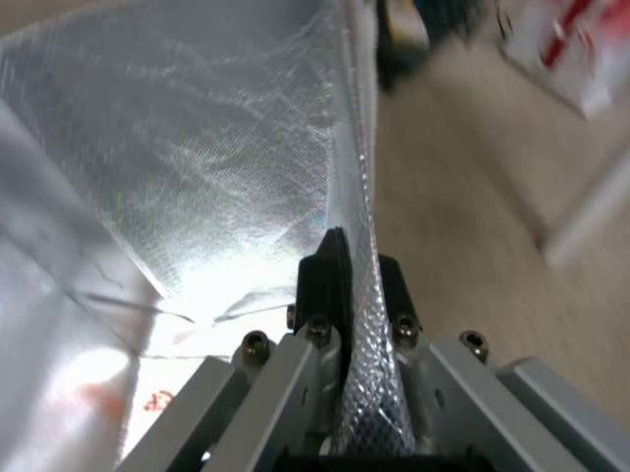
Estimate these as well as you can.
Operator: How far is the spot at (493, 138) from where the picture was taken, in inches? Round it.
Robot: Somewhere near 30 in.
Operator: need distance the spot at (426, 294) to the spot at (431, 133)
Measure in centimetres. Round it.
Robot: About 35 cm.
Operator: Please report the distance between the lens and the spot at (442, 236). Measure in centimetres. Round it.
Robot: Around 55 cm.
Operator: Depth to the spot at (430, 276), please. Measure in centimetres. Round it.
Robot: Approximately 50 cm.
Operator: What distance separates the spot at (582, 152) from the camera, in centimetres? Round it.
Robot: It's 79 cm away.
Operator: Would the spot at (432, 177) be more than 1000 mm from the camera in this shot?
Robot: Nope
